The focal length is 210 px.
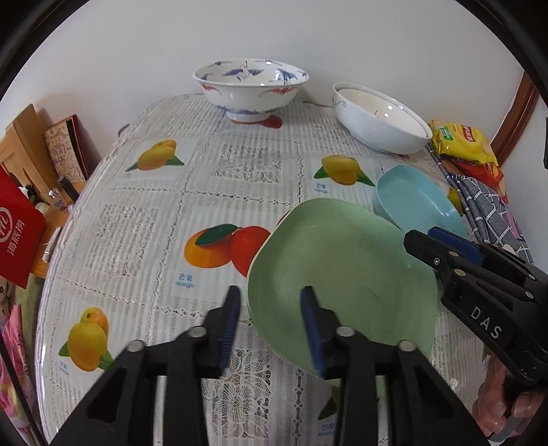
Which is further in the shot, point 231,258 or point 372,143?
point 372,143

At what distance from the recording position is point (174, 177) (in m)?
0.222

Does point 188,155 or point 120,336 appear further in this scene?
point 188,155

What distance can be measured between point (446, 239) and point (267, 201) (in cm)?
17.6

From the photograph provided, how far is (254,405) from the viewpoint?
12.1 centimetres

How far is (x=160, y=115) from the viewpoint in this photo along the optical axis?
0.986 feet

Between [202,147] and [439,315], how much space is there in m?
0.359

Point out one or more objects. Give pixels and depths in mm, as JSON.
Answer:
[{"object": "tablecloth", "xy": [164, 220], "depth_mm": 192}, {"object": "green plate", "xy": [343, 288], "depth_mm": 163}]

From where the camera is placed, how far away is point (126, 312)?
0.471 feet

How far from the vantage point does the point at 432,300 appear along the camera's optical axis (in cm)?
13.2

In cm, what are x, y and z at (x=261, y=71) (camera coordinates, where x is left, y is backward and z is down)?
(1.8, -30.6, -31.4)

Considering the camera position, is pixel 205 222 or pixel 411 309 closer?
pixel 411 309

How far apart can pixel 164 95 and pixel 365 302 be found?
528mm

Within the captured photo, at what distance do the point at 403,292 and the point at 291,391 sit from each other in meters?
0.125

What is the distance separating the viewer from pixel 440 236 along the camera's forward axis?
13.6 centimetres

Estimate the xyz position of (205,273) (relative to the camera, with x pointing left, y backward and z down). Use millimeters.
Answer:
(55, -171, 29)

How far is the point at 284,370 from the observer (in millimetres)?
138

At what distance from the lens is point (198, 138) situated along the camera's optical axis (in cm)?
26.3
